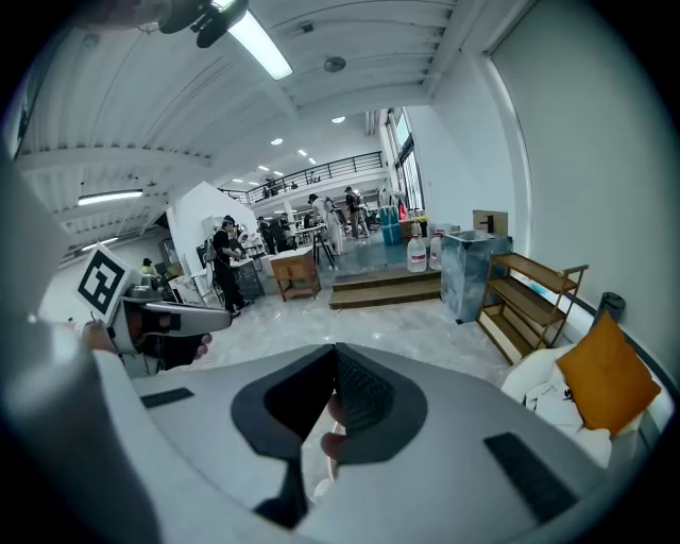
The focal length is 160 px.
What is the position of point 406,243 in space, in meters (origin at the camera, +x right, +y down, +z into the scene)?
(1.522, -0.510, 3.406)

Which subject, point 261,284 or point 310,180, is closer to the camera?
point 261,284

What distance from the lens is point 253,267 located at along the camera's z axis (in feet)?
9.135

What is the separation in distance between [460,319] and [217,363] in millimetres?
2578

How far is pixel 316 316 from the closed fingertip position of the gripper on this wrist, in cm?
199.5

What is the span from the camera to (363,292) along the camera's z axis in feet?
6.970

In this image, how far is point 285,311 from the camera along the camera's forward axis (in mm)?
2227

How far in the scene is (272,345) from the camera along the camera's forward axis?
1568mm

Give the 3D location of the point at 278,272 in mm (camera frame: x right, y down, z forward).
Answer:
(-911, 92, 2348)

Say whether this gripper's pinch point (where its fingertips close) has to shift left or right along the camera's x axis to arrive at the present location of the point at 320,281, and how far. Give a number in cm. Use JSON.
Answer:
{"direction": "left", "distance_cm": 30.9}

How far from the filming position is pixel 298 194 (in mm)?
6696

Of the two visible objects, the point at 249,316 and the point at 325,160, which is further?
the point at 325,160

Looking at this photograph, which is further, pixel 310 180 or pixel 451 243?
pixel 310 180

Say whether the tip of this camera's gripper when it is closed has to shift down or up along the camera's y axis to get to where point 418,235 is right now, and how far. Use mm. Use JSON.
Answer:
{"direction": "up", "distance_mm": 486}

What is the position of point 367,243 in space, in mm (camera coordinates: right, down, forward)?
(746, -596, 4118)

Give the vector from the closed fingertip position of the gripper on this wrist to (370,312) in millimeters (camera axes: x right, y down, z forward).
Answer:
(382, 498, 1723)

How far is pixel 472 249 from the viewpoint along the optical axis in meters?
1.057

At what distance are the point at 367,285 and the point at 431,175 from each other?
230.3cm

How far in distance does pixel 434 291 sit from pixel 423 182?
2.419 m

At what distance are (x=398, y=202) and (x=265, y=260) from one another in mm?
4882

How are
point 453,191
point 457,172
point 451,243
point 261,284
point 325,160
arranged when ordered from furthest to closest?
point 325,160
point 261,284
point 453,191
point 457,172
point 451,243

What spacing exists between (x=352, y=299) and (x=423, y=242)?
49.20 inches

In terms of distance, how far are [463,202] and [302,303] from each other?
2693 millimetres

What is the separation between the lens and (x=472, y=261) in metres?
1.087

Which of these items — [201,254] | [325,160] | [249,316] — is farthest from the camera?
[325,160]

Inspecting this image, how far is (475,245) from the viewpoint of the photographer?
1041mm

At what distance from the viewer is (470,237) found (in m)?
1.395
